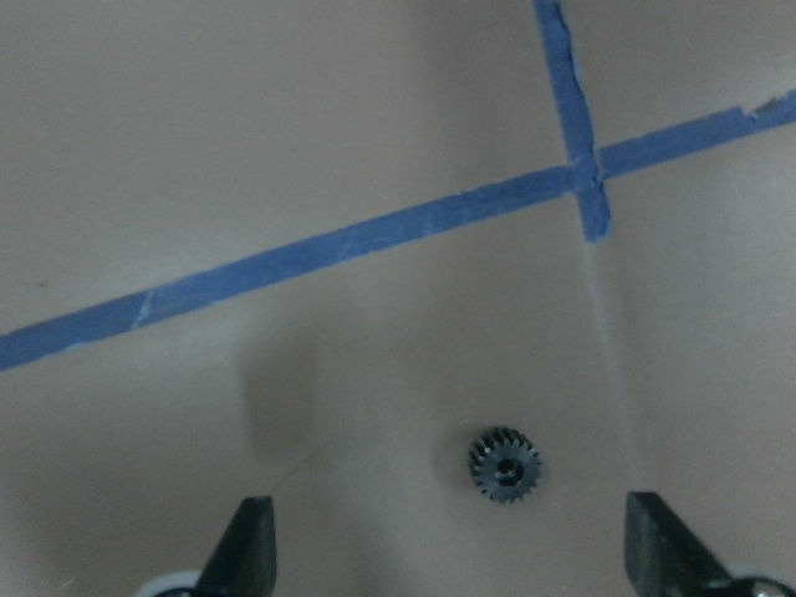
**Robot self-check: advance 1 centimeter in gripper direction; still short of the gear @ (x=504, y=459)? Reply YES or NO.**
YES

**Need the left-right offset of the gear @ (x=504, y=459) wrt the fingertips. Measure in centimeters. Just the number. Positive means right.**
+2.0

